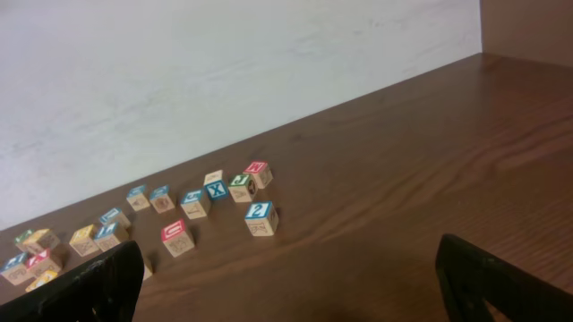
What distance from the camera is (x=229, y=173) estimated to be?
0.520 meters

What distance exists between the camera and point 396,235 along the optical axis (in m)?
0.299

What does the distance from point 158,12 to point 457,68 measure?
0.590 metres

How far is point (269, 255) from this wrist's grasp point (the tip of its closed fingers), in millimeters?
246

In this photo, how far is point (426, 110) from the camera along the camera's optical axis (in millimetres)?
495

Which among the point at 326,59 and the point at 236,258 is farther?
the point at 326,59

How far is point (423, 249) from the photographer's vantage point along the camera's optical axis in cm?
27.5

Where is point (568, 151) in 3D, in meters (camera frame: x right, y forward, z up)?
(0.317, 0.321, 0.009)

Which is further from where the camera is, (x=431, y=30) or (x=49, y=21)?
(x=431, y=30)

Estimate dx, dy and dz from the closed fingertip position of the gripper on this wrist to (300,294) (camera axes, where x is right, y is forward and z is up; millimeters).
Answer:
(16, 181, -94)

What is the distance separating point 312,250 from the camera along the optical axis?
1.034 feet

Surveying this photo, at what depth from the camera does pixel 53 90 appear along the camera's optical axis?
20.40 inches

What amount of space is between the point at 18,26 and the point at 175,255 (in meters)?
0.458

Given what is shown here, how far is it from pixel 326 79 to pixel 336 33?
89 millimetres

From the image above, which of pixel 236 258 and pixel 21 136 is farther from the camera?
pixel 21 136

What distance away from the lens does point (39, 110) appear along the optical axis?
0.528 metres

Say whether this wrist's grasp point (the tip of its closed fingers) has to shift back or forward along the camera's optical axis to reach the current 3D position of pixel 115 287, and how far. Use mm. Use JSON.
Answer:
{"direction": "back", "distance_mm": 17}

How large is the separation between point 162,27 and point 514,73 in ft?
2.053

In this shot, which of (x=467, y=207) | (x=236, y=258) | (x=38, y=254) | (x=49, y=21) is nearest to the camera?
(x=467, y=207)

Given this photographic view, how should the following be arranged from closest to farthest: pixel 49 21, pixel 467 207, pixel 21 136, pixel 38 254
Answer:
pixel 467 207 < pixel 38 254 < pixel 49 21 < pixel 21 136

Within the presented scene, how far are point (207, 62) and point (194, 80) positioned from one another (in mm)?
44

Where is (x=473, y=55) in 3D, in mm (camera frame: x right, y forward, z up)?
(419, 635, 231)

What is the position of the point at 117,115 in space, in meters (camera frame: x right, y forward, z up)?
(-0.320, 0.557, 0.084)

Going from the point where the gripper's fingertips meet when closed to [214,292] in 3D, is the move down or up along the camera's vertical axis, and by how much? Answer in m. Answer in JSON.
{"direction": "down", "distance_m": 0.107}

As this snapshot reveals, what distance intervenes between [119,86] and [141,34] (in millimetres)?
104

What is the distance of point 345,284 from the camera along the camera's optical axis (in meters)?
0.270

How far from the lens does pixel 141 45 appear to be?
0.512 meters
